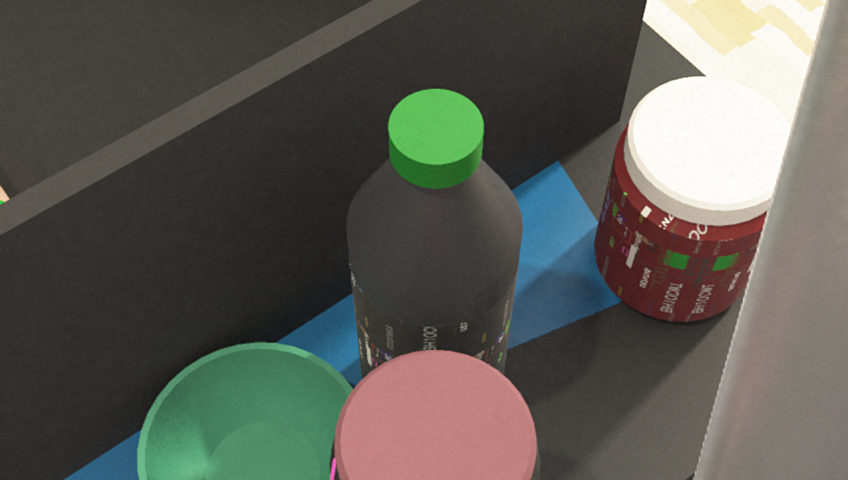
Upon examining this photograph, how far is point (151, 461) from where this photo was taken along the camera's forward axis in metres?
0.465

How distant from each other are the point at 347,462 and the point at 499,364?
132 millimetres

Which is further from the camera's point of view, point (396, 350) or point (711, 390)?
point (711, 390)

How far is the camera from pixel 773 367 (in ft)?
0.804

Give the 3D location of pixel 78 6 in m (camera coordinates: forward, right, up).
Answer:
(0.636, -0.193, 0.130)

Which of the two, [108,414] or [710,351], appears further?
[710,351]

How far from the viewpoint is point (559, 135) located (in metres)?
0.563

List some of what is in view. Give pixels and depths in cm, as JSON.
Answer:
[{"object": "jar", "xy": [689, 197], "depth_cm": 45.4}]

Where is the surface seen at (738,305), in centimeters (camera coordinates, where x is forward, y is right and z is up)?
(53.8, 14.8, -3.1)

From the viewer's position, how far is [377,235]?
387 millimetres

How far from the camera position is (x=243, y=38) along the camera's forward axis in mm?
623

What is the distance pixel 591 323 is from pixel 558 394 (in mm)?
40

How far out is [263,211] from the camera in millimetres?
443

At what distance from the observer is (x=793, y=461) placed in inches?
10.42

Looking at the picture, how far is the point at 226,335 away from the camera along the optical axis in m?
0.493

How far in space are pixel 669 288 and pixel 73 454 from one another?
26.7 centimetres

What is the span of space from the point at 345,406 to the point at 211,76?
0.986 feet

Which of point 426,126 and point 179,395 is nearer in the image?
point 426,126
